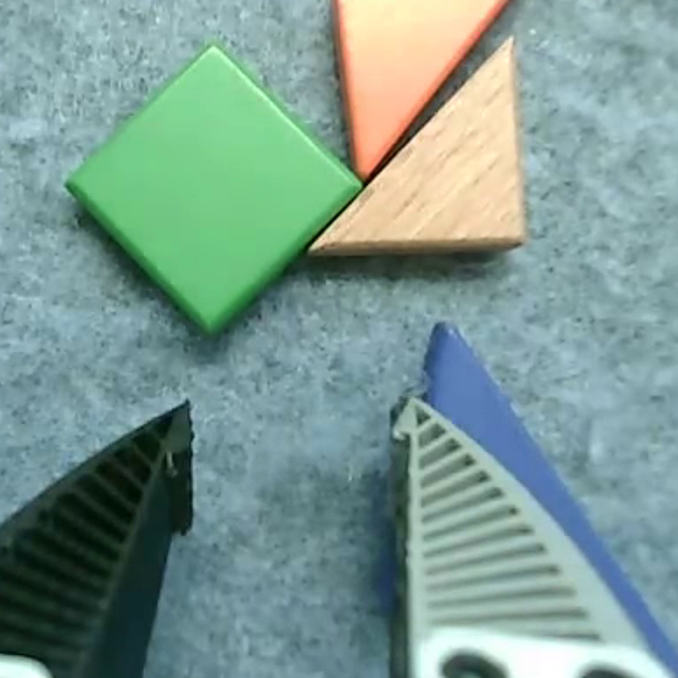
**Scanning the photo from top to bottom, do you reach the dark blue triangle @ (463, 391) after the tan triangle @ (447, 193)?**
yes

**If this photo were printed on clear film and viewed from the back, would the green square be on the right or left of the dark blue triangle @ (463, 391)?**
right

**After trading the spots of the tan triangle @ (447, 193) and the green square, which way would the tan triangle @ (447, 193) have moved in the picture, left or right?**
left

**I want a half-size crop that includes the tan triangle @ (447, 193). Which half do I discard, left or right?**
left

